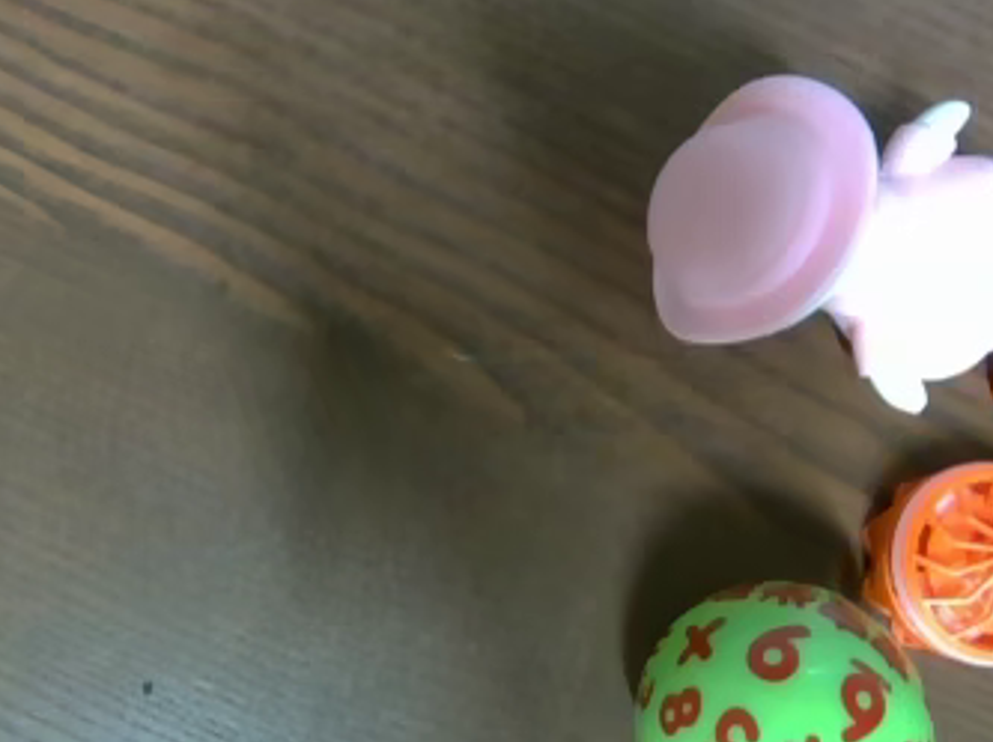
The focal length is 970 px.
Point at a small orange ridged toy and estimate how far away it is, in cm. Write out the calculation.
Location: (979, 543)
Endpoints: (978, 463), (978, 666)
Size in pixels = 666 - 463 = 203 px
Physical size ≈ 5.2 cm
Distance from the camera = focal length · physical size / size in pixels = 970 · 5.2 / 203 = 24.8 cm
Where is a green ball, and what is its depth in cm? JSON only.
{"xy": [785, 731], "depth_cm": 19.8}
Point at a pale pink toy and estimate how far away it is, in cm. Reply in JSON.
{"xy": [919, 242], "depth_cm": 23.6}
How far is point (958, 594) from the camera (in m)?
0.24
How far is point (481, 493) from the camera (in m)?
0.26
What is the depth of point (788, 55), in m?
0.28
